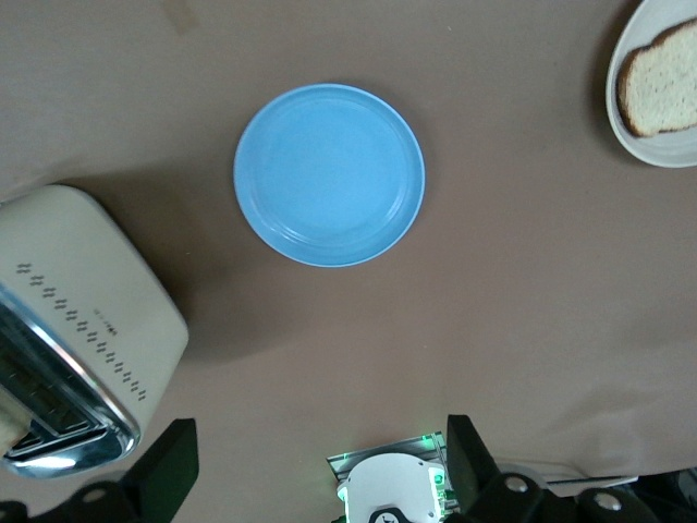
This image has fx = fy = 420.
the blue plate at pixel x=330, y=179 height off gripper centerline, wrist view:
Up by 130 mm
sideways offset of the toaster from fingertips:
Left by 227 mm
estimated depth of the blue plate:
455 mm
the toaster depth from viewpoint:
383 mm
